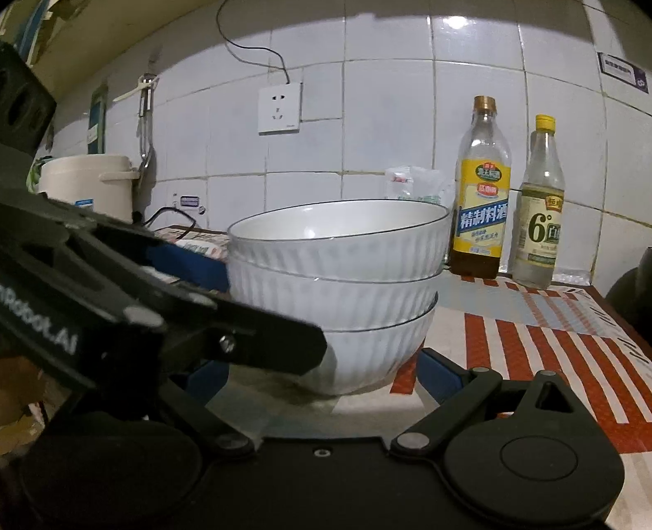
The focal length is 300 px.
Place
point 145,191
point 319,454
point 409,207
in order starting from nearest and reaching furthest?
point 319,454, point 409,207, point 145,191

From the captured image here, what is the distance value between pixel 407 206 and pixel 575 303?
1.026 ft

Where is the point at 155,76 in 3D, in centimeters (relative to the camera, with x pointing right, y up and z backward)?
(-44.0, 50.3, -60.0)

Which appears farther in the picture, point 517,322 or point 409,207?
point 517,322

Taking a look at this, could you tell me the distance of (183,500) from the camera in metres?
0.036

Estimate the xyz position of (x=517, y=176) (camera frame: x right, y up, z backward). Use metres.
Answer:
(0.297, 0.142, -0.396)

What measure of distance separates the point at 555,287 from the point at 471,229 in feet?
0.556

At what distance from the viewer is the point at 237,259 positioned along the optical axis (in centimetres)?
12.7

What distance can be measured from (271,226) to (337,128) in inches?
14.22

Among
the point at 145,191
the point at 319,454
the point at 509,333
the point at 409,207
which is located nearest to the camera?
the point at 319,454

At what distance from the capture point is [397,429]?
0.454 feet

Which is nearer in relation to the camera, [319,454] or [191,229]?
[319,454]

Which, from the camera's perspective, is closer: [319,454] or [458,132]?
[319,454]

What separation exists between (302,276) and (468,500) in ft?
0.289

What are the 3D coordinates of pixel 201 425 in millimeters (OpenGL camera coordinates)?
(-28, -36, -59)

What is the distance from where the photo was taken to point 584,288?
36.0cm

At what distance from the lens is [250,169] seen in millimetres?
571

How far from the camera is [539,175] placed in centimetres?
33.8

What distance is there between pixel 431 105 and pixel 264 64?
32.8cm

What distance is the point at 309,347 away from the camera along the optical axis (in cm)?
9.7

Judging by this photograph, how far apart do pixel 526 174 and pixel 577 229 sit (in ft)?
0.441

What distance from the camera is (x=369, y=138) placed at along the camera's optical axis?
1.548 feet

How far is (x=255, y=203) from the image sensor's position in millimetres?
584
